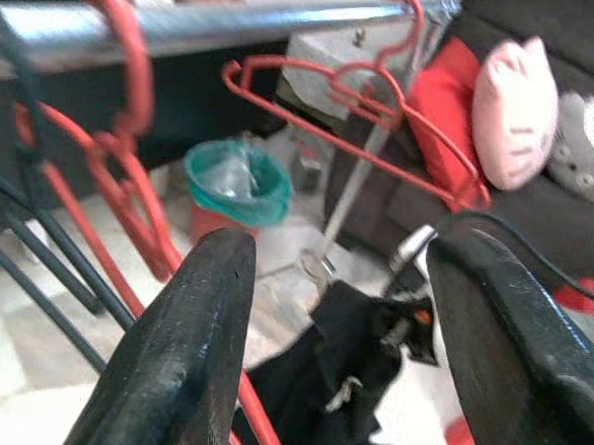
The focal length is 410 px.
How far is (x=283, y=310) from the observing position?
1120 millimetres

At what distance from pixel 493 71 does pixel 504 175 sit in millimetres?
258

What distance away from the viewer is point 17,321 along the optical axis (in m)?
0.91

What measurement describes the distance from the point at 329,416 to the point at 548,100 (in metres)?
0.95

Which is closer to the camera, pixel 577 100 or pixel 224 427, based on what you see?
pixel 224 427

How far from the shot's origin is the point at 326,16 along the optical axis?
0.837ft

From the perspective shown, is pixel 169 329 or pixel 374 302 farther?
pixel 374 302

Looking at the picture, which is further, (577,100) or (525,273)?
(577,100)

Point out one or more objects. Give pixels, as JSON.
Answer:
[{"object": "red hanger", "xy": [136, 212]}]

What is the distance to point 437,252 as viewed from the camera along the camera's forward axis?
0.10 metres

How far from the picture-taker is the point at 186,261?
0.08 metres

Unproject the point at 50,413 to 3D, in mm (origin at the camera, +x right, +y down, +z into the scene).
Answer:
(-481, 372, 807)

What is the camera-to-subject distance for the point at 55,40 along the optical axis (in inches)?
4.85

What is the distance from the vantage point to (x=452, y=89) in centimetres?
98.4

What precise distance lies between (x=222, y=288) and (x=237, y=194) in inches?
41.34

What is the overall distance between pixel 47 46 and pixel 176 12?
2.09 inches

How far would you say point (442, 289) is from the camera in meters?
0.09

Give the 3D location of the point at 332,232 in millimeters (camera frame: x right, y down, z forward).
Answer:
(71, 20, 797)
